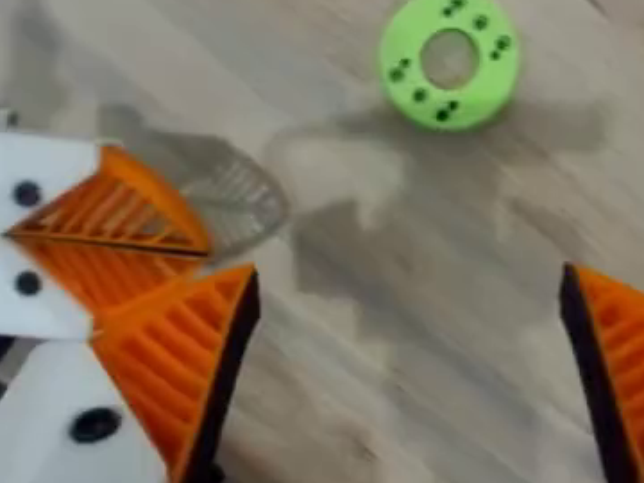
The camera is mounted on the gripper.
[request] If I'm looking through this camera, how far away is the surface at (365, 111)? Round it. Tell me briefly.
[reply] About 44 centimetres from the camera.
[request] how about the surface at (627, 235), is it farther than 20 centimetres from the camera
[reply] Yes.
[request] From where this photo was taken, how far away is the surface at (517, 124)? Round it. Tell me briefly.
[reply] Approximately 43 centimetres.
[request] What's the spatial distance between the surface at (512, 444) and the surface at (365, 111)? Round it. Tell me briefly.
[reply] Best guess: 26 centimetres.
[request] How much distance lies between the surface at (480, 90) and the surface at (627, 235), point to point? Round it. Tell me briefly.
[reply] Estimated: 15 centimetres.
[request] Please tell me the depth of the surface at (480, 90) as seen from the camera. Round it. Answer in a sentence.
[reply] It's 41 centimetres away.
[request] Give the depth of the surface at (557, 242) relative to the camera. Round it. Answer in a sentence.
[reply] The depth is 44 centimetres.
